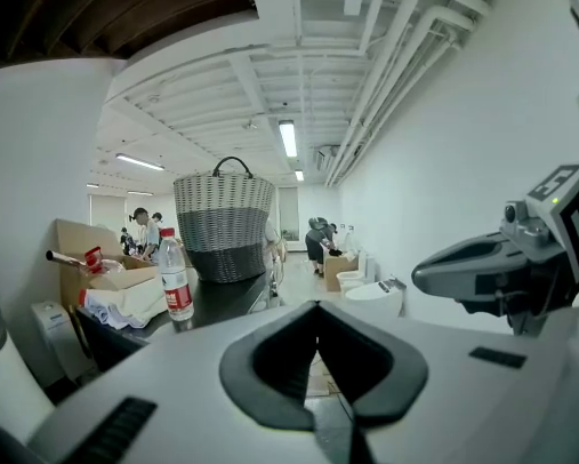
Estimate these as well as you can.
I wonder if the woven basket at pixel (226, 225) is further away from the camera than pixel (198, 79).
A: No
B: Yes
A
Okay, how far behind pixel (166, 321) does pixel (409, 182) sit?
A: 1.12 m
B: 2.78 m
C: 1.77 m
A
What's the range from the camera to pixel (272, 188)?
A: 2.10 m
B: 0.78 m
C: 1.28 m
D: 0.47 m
B
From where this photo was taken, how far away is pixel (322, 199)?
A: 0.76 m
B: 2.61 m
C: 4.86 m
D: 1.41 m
C
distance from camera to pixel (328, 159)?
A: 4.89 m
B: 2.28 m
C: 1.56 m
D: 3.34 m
D
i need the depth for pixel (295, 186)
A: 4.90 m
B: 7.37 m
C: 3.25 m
A
